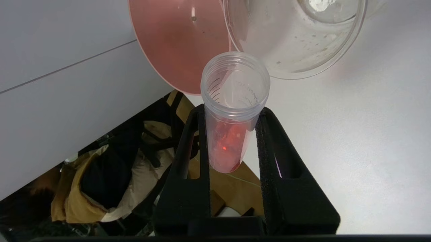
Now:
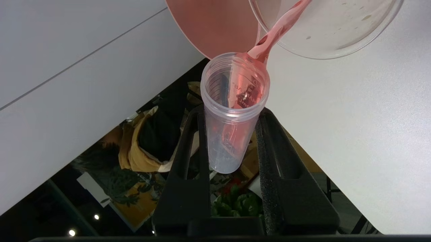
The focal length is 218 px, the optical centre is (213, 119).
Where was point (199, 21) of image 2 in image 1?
[168, 54]
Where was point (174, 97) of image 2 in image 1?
[128, 135]
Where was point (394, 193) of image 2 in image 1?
[348, 223]
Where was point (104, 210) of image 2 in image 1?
out of view
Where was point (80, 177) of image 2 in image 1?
out of view
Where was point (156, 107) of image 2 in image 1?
[106, 145]
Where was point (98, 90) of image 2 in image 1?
[41, 121]
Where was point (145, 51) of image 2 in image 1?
[103, 83]
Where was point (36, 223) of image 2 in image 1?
out of view
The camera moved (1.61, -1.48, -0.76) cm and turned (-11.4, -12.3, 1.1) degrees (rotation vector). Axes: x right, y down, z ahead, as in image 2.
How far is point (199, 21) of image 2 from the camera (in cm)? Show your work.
In image 1: (168, 54)
Lens distortion: small
Without the rotation = (168, 54) rotated by (11.4, 12.3, -1.1) degrees = (212, 6)
Shift in y = 6 - 21 = -15 px
Pixels from centre = 6 - 119 = -113 px
Depth = (focal length · move down - pixels from centre · move ahead) / shift = (218 · (-1.48) - (-113) · (-0.76)) / (-15) = (-322.64 - 85.88) / (-15) = -408.52 / (-15) = 27.2 cm
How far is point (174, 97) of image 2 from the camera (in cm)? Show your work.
In image 1: (128, 135)
Lens distortion: small
Without the rotation = (128, 135) rotated by (11.4, 12.3, -1.1) degrees = (178, 93)
Shift in x = 178 - 174 = 4 px, too small to triangulate
Depth ≈ 94.1 cm
